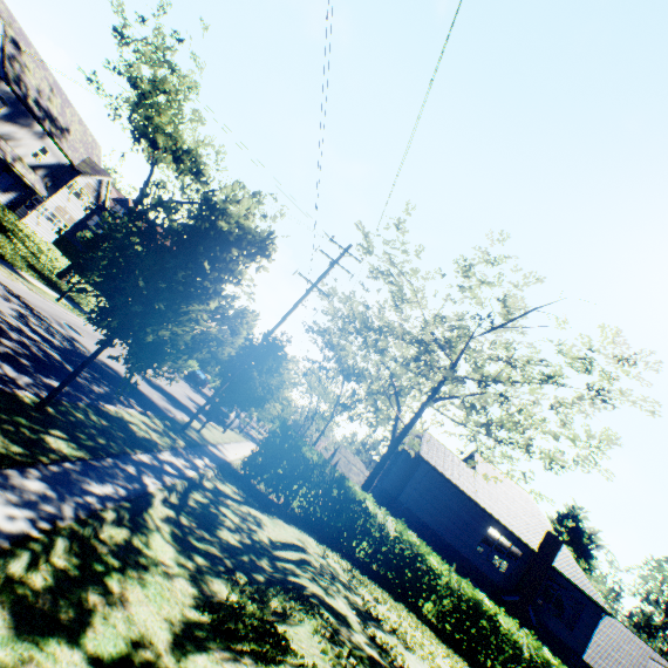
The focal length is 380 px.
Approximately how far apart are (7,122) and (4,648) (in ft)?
123

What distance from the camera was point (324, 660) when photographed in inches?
250

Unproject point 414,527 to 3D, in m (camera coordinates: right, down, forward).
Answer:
(5.57, 13.59, 27.20)

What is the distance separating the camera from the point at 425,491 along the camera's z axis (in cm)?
2792

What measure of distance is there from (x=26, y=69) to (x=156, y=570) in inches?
1538

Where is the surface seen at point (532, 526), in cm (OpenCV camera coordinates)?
(1498, 1456, 2971)

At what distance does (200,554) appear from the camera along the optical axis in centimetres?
775

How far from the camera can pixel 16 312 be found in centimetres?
1261

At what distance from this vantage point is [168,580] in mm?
6112

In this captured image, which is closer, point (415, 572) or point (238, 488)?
point (238, 488)

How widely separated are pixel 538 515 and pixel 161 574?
3376 cm

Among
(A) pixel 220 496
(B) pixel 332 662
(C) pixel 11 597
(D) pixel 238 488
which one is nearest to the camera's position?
(C) pixel 11 597

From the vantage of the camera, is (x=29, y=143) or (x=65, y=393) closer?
(x=65, y=393)

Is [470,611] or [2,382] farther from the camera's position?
[470,611]

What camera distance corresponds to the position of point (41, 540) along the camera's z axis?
455 cm

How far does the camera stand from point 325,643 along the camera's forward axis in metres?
7.06

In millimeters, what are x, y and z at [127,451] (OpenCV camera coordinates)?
(-5156, 2904, 9202)

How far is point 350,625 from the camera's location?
30.2 ft

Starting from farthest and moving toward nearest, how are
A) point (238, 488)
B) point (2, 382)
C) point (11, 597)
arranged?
1. point (238, 488)
2. point (2, 382)
3. point (11, 597)

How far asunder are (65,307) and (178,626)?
2058 centimetres

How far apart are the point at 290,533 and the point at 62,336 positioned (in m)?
11.8

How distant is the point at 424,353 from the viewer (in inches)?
811

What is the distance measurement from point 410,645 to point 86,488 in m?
10.4
